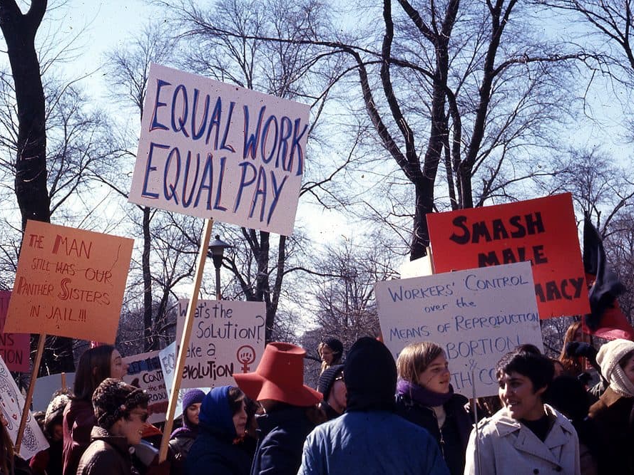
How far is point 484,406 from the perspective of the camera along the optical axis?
6.23m

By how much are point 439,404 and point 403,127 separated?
10.1 meters

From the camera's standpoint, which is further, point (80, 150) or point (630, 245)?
point (630, 245)

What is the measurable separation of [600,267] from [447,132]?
6683 mm

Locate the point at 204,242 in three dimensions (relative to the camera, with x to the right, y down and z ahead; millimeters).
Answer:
(-715, 32, 5361)

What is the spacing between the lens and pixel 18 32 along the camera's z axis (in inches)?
537

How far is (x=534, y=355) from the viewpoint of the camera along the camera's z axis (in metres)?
4.36

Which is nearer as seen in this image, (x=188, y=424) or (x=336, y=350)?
(x=188, y=424)

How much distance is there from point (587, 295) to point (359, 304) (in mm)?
13881

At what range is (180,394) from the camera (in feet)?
28.1

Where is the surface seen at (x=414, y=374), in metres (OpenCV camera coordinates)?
(0.56, 0.79, 4.86)

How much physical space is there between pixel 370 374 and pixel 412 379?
1459 mm

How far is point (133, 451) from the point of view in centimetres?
476

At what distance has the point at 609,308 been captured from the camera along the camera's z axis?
7769mm

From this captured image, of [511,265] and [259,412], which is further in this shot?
[511,265]

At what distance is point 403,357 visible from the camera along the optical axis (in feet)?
16.2

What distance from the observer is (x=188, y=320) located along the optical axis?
5059mm

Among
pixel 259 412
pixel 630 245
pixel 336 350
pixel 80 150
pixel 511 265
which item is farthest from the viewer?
pixel 630 245

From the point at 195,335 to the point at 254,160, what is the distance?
2956mm

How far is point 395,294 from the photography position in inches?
244

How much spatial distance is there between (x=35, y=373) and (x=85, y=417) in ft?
6.02

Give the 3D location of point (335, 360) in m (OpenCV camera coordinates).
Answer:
(0.20, 1.34, 9.21)

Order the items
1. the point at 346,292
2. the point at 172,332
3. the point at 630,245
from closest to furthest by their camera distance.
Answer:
1. the point at 346,292
2. the point at 172,332
3. the point at 630,245
